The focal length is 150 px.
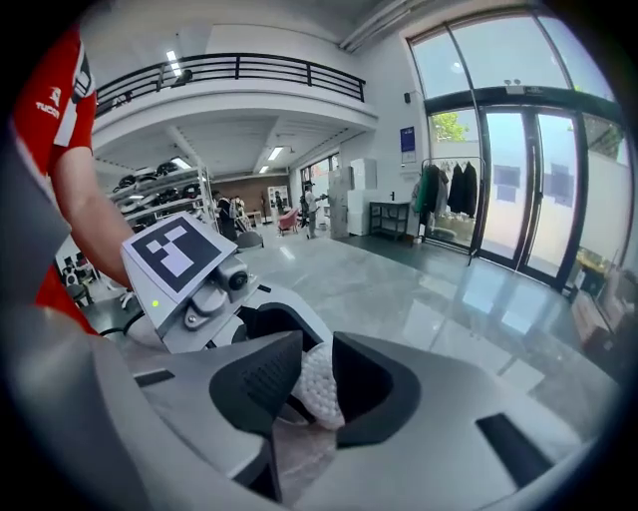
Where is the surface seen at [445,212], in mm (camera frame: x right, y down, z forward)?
(1908, -616, 1826)

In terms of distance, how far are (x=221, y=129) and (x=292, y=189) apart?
3128mm

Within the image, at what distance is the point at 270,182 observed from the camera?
4.96 m

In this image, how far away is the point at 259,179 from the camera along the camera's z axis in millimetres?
4878

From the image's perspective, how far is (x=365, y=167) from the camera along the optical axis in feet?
8.71

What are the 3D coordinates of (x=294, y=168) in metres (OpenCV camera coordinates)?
(-0.848, -3.020, 4.898)

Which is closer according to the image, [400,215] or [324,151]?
[400,215]

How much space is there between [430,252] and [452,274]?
2.277ft

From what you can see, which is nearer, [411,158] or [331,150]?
[411,158]

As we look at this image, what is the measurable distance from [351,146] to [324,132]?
0.74 meters

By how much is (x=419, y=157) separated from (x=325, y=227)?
294.7 centimetres

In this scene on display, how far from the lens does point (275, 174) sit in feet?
16.15

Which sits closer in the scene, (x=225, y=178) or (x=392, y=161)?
(x=392, y=161)

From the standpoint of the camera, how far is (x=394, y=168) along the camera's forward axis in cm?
237.2

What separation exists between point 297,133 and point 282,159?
6.517ft

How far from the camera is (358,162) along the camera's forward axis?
8.985 ft

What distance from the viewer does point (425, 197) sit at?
186.8 cm

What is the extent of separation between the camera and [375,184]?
284.6 cm

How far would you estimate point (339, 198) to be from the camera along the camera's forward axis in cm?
341.9

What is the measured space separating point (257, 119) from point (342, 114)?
1516 mm

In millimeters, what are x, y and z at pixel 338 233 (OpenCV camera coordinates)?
(504, -502, 3732)
